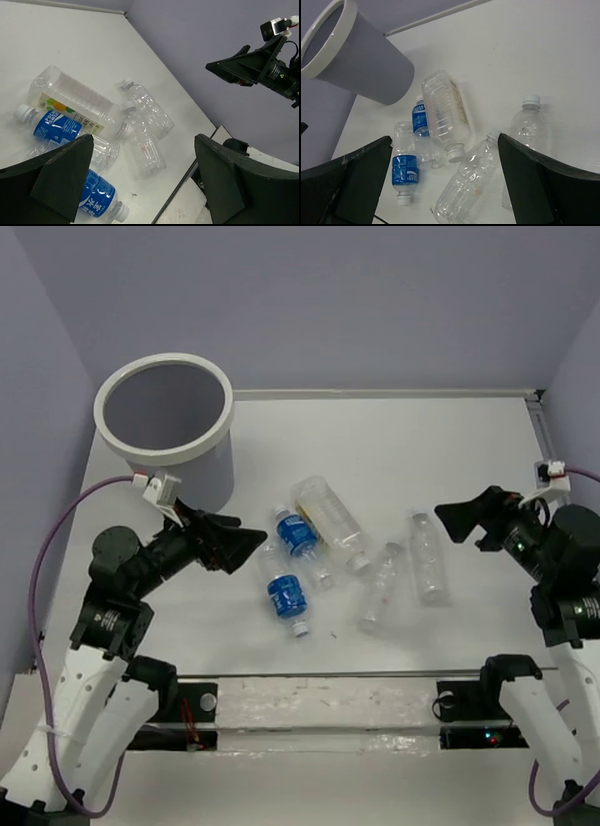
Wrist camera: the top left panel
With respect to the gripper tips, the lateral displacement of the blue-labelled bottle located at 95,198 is 9 cm to the left.
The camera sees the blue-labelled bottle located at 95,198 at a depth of 31 cm.
